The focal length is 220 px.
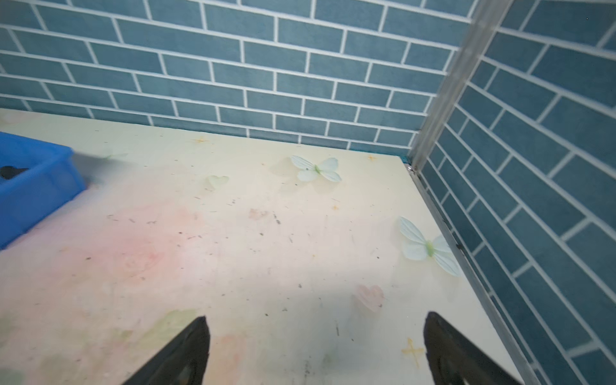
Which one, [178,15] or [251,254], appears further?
[178,15]

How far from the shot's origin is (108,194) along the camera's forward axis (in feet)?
1.06

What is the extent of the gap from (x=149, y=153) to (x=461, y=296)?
55.4cm

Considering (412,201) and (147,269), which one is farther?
(412,201)

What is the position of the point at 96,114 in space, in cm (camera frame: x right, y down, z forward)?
(-47.9, -17.6, 48.1)

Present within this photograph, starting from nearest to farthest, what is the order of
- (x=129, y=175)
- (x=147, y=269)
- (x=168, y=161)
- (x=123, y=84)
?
(x=147, y=269) < (x=129, y=175) < (x=168, y=161) < (x=123, y=84)

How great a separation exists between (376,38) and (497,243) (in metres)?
0.39

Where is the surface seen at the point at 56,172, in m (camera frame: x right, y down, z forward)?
(-0.328, -0.032, 0.278)

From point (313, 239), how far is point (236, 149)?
0.25 metres

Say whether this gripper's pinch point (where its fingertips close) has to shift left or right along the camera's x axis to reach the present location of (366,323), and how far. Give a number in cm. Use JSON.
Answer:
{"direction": "right", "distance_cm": 6.4}

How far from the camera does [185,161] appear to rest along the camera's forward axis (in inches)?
15.86

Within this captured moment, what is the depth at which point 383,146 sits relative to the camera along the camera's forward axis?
54.3 cm

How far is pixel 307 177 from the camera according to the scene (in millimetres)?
423

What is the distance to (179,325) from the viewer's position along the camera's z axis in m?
0.22

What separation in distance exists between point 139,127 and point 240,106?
0.22 m

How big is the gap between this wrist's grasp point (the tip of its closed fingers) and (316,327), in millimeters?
165

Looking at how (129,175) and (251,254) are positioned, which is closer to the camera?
(251,254)

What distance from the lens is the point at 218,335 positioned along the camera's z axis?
21.8 cm

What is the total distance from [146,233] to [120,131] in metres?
0.28

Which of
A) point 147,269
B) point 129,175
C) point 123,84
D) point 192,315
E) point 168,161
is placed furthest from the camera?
point 123,84

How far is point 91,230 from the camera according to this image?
0.28 meters

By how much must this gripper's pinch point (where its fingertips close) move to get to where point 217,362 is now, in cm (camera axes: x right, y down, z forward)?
(-8.8, 9.4, 10.9)

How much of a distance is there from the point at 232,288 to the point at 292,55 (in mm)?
396

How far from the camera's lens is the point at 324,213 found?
0.36 metres

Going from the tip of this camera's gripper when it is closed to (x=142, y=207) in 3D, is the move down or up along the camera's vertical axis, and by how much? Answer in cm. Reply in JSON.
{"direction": "up", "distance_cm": 3.8}

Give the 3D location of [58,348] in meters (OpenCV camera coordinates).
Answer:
(-0.229, 0.126, 0.194)

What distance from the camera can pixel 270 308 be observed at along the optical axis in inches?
9.62
